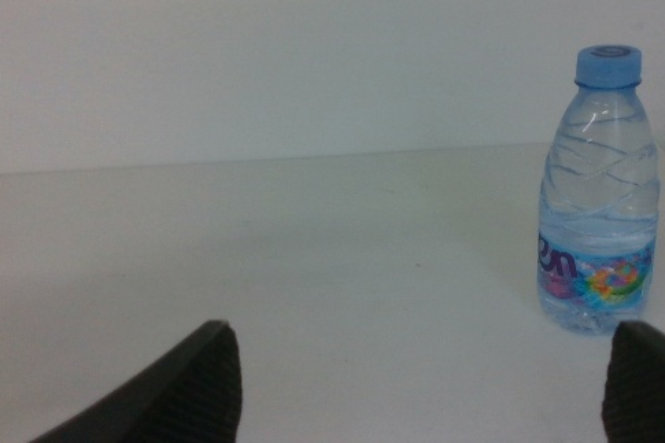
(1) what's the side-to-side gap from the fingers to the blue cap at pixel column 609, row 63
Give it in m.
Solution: That's 0.102 meters right.
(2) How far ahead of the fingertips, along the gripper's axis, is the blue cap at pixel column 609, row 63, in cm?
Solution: It's 21.6 centimeters.
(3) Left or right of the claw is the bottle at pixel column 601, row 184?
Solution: Right for the bottle at pixel column 601, row 184.
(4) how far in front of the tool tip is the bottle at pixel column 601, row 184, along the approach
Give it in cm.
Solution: Close to 21.7 centimeters.
